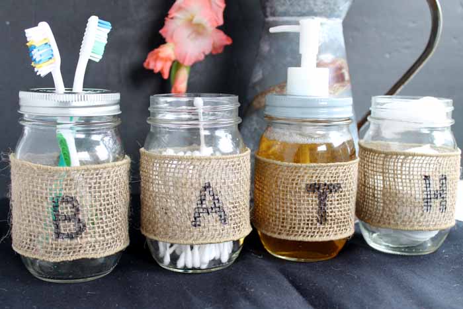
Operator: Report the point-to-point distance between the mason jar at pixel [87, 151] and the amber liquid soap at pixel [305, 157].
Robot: About 0.163 m apart.
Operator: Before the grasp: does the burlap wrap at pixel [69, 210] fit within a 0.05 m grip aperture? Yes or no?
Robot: no
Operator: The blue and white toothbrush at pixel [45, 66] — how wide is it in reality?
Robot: That'd be about 0.017 m.
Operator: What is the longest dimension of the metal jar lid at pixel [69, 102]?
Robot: Looks like 0.069 m.
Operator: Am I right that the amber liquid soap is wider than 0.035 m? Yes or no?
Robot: yes
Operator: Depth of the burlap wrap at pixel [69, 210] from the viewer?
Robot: Maybe 0.550 m.
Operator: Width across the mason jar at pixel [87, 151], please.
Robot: Probably around 0.078 m.
